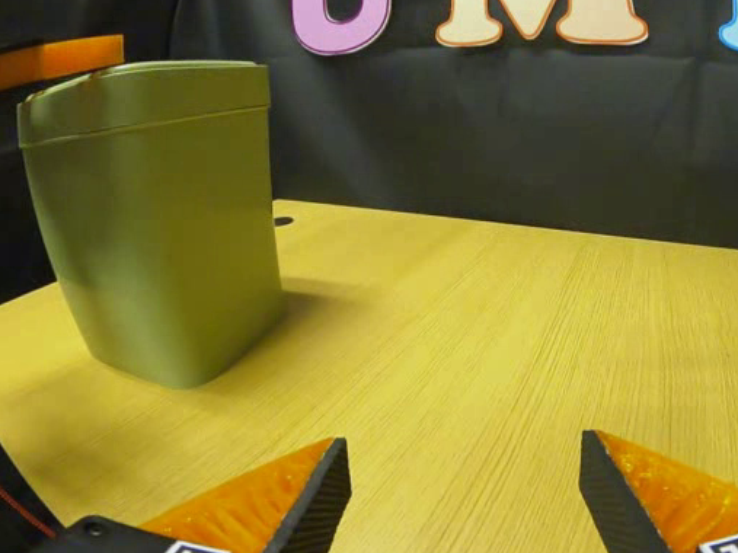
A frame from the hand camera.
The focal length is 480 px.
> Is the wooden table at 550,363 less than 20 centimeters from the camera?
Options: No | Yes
No
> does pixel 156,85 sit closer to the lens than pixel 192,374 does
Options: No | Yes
Yes
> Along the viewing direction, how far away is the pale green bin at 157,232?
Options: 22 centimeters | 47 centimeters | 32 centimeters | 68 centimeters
32 centimeters
